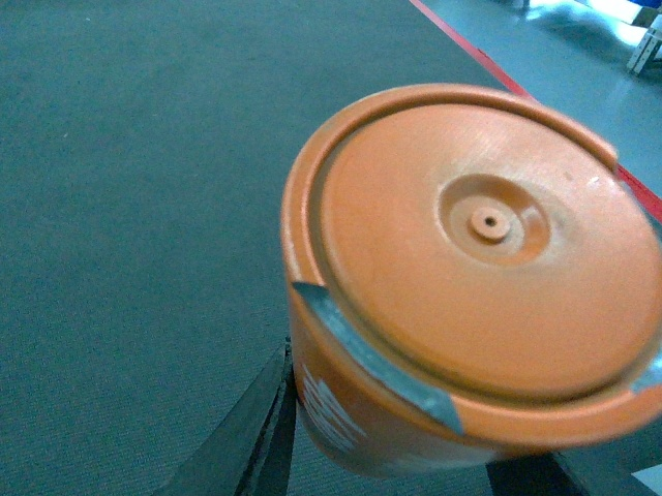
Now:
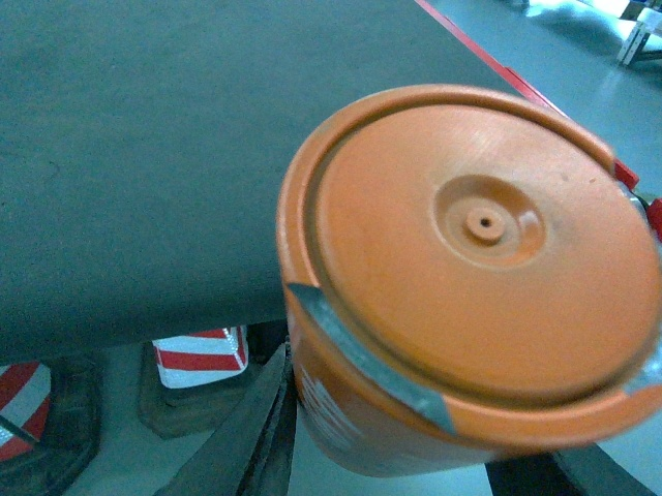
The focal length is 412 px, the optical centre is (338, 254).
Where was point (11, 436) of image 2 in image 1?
out of view
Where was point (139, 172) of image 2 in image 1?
[88, 334]
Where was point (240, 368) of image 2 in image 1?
hidden
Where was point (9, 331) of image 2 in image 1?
out of view
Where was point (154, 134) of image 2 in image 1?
[115, 256]
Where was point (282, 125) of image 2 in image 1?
hidden
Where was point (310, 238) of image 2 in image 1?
moved
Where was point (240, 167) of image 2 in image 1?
[239, 318]
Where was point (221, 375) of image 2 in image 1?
hidden
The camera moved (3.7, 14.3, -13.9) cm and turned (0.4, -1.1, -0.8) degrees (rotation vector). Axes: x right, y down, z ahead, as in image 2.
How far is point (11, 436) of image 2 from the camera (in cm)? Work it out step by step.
Same point in image 1: out of view, so can't triangulate
Depth by eye ≈ 78.0 cm
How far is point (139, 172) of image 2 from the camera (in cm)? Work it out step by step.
Same point in image 1: (88, 334)
Lens distortion: small
Without the rotation = (88, 334) rotated by (-0.4, 1.1, 0.8) degrees = (97, 333)
Parallax in y = 333 - 172 = 161 px
Pixels from centre = 333 - 254 = 79 px
Depth = (focal length · move down - pixels from centre · move ahead) / parallax = (412 · 14.3 - 79 · (-13.9)) / 161 = (5891.6 - (-1098.1)) / 161 = 6989.7 / 161 = 43.4 cm
